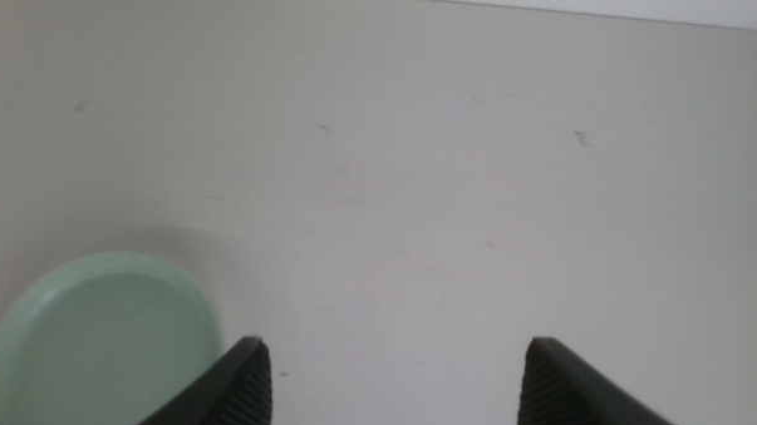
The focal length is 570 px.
The straight-line distance between the gripper tips and the pale mint green bowl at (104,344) is 15.3 inches.
